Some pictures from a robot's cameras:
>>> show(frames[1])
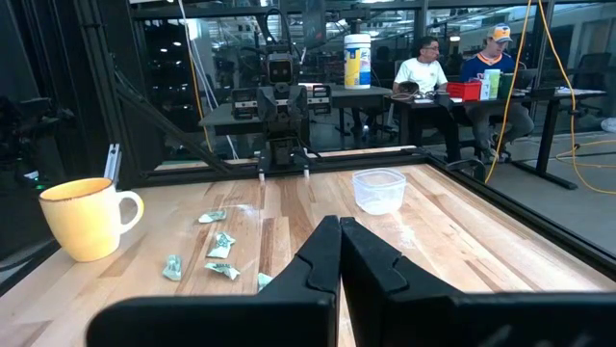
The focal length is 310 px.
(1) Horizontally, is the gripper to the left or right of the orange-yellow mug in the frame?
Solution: right
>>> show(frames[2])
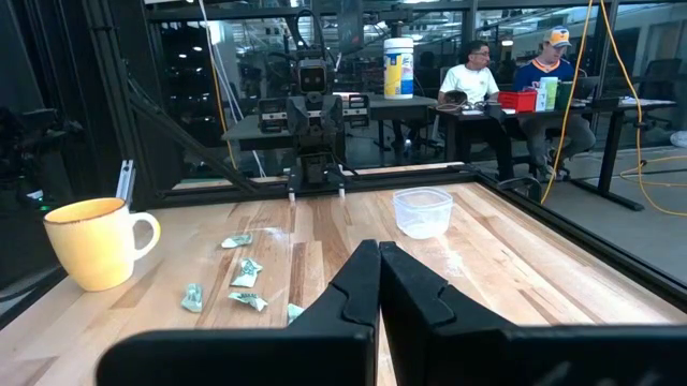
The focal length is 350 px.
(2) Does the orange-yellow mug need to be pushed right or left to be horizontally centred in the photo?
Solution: right
